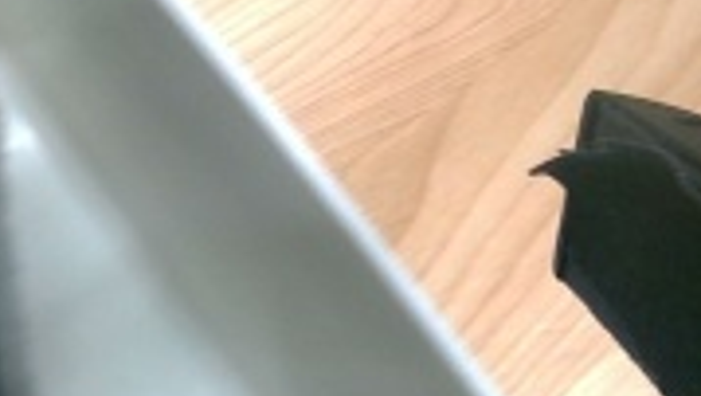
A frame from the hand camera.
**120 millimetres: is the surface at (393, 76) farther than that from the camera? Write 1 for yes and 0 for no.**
1

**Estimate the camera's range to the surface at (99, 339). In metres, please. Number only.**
0.219

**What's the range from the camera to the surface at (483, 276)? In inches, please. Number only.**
10.2

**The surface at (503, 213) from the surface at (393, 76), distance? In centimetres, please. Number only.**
5.3

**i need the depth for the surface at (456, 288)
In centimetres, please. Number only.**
25.4

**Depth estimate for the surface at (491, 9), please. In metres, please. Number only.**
0.293

